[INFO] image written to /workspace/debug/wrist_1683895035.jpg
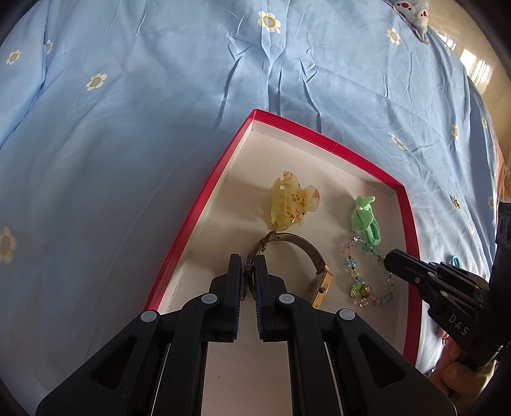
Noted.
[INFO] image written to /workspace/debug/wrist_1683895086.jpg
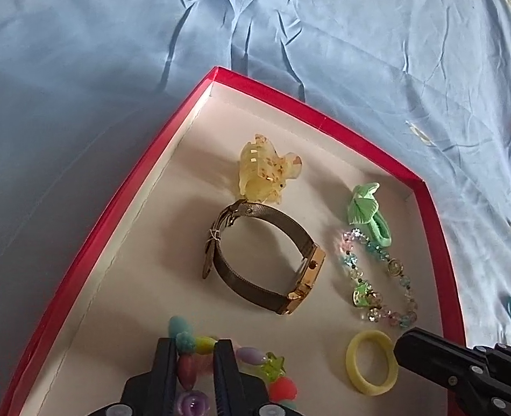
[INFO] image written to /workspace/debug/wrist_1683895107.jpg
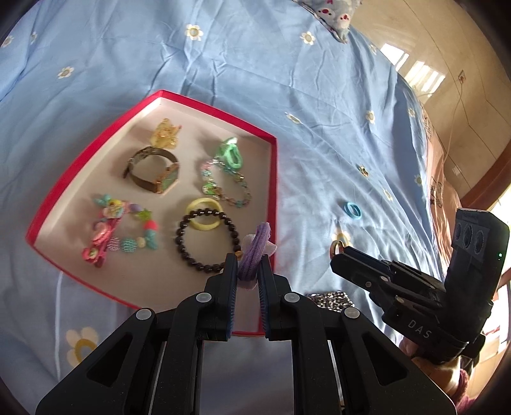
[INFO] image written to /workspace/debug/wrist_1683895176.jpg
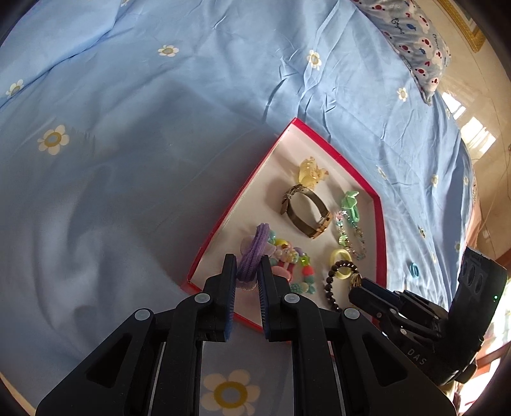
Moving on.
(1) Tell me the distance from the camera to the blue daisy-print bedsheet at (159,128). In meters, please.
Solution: 0.202 m
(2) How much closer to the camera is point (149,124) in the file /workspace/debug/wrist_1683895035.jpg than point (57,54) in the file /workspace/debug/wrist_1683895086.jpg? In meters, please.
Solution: 0.058 m
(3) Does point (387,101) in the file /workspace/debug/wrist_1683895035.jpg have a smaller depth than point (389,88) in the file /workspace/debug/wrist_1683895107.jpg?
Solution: yes
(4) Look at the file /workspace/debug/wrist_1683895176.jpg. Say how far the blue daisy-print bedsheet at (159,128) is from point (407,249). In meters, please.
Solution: 0.487 m
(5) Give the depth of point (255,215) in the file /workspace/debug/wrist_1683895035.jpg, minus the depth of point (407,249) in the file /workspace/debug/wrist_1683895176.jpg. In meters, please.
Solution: -0.155 m
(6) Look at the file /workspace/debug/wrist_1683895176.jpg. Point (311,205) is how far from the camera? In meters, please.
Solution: 0.229 m
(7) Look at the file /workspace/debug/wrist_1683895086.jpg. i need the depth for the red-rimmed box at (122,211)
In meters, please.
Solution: 0.133 m
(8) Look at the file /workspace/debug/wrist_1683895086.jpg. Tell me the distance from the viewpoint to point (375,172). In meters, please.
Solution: 0.285 m
